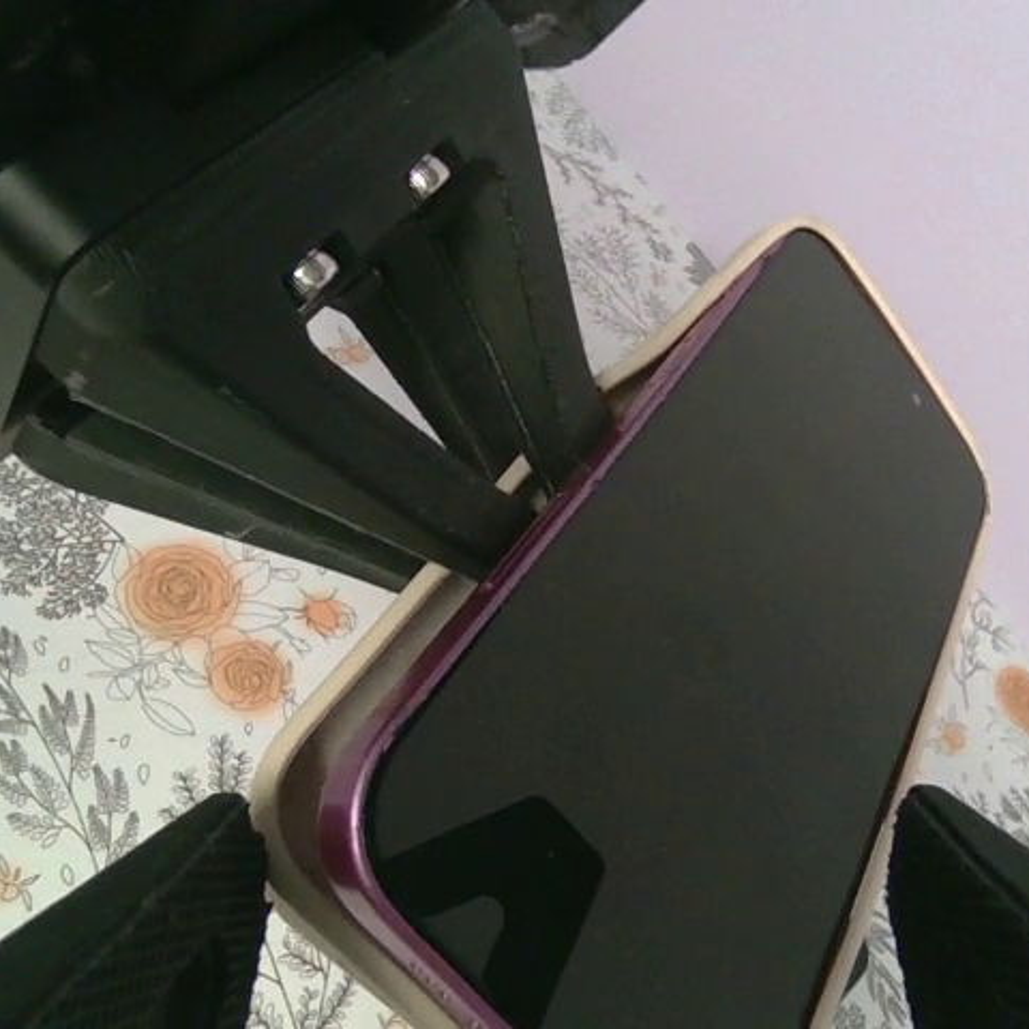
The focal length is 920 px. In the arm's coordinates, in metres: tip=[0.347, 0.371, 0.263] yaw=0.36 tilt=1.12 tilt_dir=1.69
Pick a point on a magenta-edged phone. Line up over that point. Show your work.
Magenta-edged phone: pixel (612, 787)
Where the gripper would land: (569, 860)
Error right in the image ≈ 0.005 m
Error up in the image ≈ 0.009 m
Image right, in the arm's axes = (cos(yaw), sin(yaw)) = (cos(0.36), sin(0.36)) = (0.936, 0.352)
Image up, in the arm's axes = (-sin(yaw), cos(yaw)) = (-0.352, 0.936)
Move = error right × image right + error up × image up = 0.005 × (0.936, 0.352) + 0.009 × (-0.352, 0.936) = (0.002, 0.010) m
Target = tip + move = (0.347, 0.371) + (0.002, 0.010) = (0.349, 0.381) m
Length of the move = √(0.002² + 0.010²) = 0.010 m
Already lined up (within 0.02 m)? 0.010 < 0.02, so yes
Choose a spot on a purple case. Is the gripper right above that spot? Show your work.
Purple case: pixel (352, 772)
Where the gripper would land: (569, 860)
Error right in the image ≈ -0.026 m
Error up in the image ≈ 0.003 m
Image right, in the arm's axes = (cos(yaw), sin(yaw)) = (cos(0.36), sin(0.36)) = (0.936, 0.352)
Image up, in the arm's axes = (-sin(yaw), cos(yaw)) = (-0.352, 0.936)
Move = error right × image right + error up × image up = -0.026 × (0.936, 0.352) + 0.003 × (-0.352, 0.936) = (-0.025, -0.006) m
Target = tip + move = (0.347, 0.371) + (-0.025, -0.006) = (0.322, 0.365) m
Length of the move = √((-0.025)² + (-0.006)²) = 0.026 m
Lined up (within 0.02 m)? 0.026 ≥ 0.02, so no
